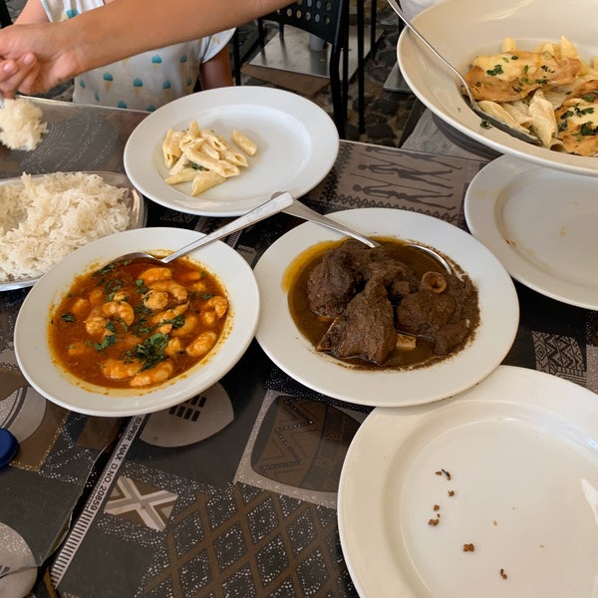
Q: distance camera the shrimp in orange sauce near 139,323
A: About 811 mm.
Q: What depth would a depth sensor at the camera report for the meat stew dish near 381,304?
A: The depth is 789 mm.
Q: I want to know how far the metal spoon near 215,234 is from the camera.
A: About 873 mm from the camera.
Q: Quick one: depth of the white serving bowl near 149,397?
A: About 736 mm.
Q: Depth to the white plate near 388,380, please.
A: 752 mm or so.
Q: Estimate how far the shrimp in orange sauce near 139,323 lies from point 486,106 in the physical scene.
A: Looks like 399 mm.
